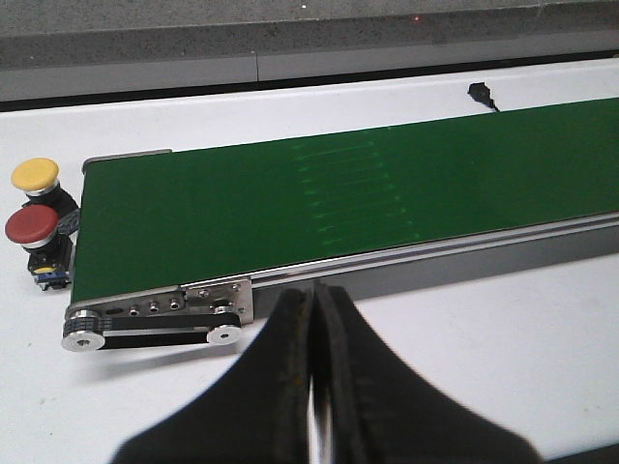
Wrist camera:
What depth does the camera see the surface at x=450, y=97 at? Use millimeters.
That's 636 millimeters.
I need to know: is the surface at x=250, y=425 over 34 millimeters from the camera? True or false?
true
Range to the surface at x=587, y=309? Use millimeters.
I'd estimate 429 millimeters.
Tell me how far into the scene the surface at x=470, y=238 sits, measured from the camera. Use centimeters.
39.6 centimeters, roughly.
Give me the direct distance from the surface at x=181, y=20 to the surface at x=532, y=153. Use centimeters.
My estimate is 41.1 centimeters.
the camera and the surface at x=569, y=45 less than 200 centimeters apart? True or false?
true
